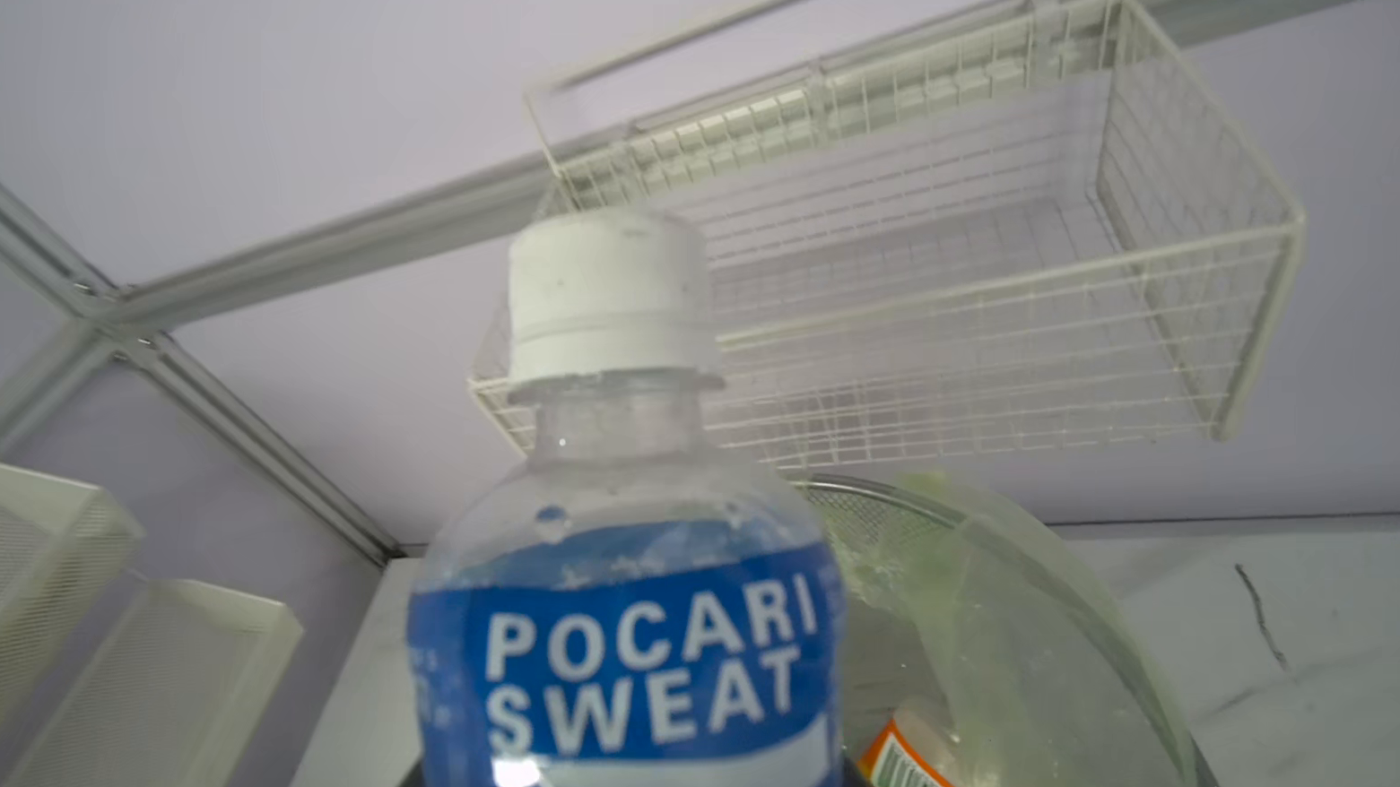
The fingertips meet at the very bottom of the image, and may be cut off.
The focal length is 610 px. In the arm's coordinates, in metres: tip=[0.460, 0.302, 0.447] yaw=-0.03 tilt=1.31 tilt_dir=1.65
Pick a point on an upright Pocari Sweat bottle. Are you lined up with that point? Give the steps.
Upright Pocari Sweat bottle: pixel (632, 681)
Going straight down, the gripper lands at: (619, 755)
Gap right in the image ≈ 0.018 m
Gap up in the image ≈ -0.008 m, after correcting for the viewing angle (in raw pixels, the point is above the landing spot)
Image right, in the arm's axes = (cos(yaw), sin(yaw)) = (cos(-0.03), sin(-0.03)) = (1.000, -0.030)
Image up, in the arm's axes = (-sin(yaw), cos(yaw)) = (0.030, 1.000)
Move = gap right × image right + gap up × image up = 0.018 × (1.000, -0.030) + (-0.008) × (0.030, 1.000) = (0.018, -0.009) m
Target = tip + move = (0.460, 0.302) + (0.018, -0.009) = (0.478, 0.293) m
Length of the move = √(0.018² + (-0.009)²) = 0.02012 m
Lined up (within 0.02 m)? 0.02012 ≥ 0.02, so no
